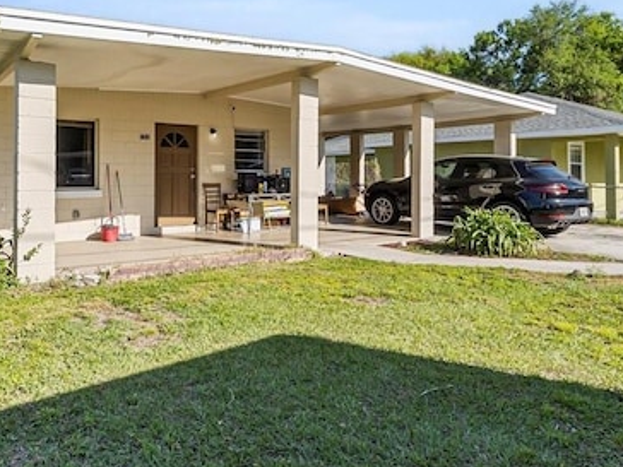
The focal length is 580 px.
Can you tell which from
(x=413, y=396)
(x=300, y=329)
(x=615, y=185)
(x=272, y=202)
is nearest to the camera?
(x=413, y=396)

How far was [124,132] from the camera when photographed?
1004cm

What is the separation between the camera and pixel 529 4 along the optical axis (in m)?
34.5

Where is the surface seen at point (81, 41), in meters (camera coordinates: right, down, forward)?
(-2.52, -2.10, 5.92)

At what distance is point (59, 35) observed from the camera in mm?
5503

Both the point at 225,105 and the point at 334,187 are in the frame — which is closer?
the point at 225,105

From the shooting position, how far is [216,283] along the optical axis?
6.60m

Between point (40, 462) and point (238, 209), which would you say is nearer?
point (40, 462)

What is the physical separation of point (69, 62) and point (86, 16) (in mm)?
1623

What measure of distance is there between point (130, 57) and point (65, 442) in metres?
5.51

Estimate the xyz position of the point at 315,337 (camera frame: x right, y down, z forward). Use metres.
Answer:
(0.02, 0.82, 4.69)

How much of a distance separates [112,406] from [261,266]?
15.6 ft

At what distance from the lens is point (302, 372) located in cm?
389

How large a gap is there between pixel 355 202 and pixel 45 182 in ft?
34.1

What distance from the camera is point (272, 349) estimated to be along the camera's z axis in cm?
431

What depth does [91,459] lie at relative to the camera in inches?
104

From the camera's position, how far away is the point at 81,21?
5589 mm

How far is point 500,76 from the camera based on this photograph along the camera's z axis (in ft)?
115

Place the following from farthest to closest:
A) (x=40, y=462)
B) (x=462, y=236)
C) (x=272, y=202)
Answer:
(x=272, y=202), (x=462, y=236), (x=40, y=462)

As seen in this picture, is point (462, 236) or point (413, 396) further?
point (462, 236)

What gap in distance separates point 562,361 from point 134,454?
305 cm

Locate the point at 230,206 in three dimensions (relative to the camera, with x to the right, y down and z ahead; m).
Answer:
(-1.64, -0.56, 11.35)

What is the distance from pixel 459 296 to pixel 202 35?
418 centimetres
